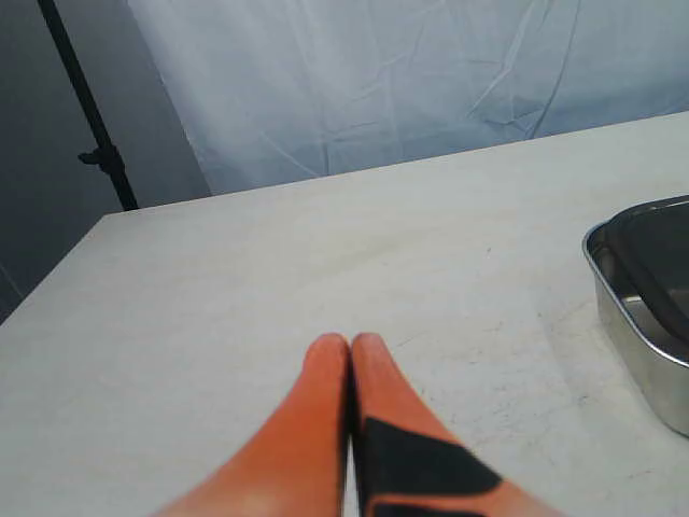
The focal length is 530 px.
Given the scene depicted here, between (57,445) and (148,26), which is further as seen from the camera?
(148,26)

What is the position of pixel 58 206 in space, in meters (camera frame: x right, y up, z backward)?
(-0.534, 0.052, -1.004)

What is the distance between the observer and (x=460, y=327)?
411 mm

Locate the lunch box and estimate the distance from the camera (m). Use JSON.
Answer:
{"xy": [646, 345], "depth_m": 0.280}

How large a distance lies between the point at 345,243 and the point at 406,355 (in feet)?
0.595

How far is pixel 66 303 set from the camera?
0.571 m

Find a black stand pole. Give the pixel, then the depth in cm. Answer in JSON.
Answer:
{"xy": [92, 120], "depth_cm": 74.4}

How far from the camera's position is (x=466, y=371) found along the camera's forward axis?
372 millimetres

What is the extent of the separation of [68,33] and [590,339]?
0.721 m

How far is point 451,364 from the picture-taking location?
38.0cm

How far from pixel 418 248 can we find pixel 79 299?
1.191 feet

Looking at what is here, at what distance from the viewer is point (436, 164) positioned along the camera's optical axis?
67.9cm

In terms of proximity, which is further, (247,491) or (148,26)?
(148,26)

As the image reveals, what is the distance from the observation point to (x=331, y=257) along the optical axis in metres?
0.536

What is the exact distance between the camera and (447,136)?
2.468 feet

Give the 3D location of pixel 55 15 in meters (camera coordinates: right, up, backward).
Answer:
(-0.362, 0.275, -0.674)

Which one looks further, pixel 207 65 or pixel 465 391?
pixel 207 65

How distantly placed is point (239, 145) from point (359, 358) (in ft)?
2.359

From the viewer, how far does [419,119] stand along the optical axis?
29.16 inches
